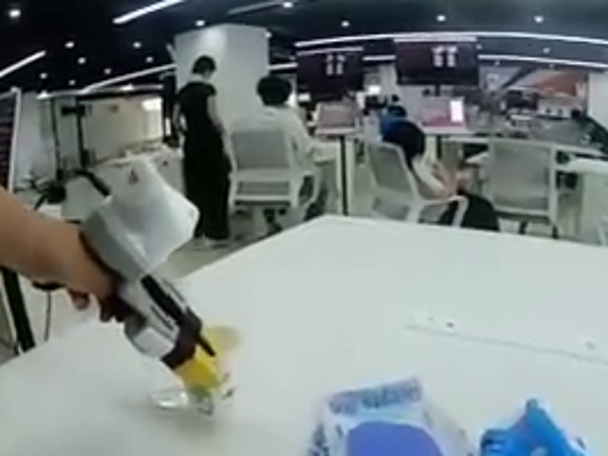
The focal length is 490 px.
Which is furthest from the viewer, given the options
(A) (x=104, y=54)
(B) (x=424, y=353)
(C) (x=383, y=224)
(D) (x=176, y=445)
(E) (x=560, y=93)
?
(A) (x=104, y=54)

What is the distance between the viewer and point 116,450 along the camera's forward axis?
0.40 meters

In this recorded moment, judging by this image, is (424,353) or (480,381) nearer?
(480,381)

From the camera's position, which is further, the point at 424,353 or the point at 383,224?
the point at 383,224

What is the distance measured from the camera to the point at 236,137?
3.19 m

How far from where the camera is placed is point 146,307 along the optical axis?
0.36m

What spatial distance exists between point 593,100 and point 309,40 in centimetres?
368.5

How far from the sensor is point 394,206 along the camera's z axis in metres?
2.79

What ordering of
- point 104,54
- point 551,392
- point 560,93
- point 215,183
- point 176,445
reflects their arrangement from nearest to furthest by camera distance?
point 176,445 < point 551,392 < point 215,183 < point 560,93 < point 104,54

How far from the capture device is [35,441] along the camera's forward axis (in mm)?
410

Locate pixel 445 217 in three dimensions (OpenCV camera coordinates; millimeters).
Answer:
(803, -74, 2696)

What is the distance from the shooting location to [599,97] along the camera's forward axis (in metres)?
5.13

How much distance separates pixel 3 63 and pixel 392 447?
22.492ft

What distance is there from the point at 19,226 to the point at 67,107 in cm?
617.1

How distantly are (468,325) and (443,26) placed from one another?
6.01m

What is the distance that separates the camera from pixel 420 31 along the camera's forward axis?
19.117ft

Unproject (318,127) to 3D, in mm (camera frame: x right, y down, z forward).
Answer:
(119, -837, 3982)

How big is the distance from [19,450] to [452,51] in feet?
11.08

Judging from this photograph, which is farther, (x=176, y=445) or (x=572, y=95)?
(x=572, y=95)

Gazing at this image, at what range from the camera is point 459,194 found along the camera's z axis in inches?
107.37

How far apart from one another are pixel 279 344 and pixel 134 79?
6105 millimetres

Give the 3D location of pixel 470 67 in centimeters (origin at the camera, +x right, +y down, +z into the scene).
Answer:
(112.1, -114.0, 309.9)

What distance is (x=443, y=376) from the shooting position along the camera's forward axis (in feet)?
1.67
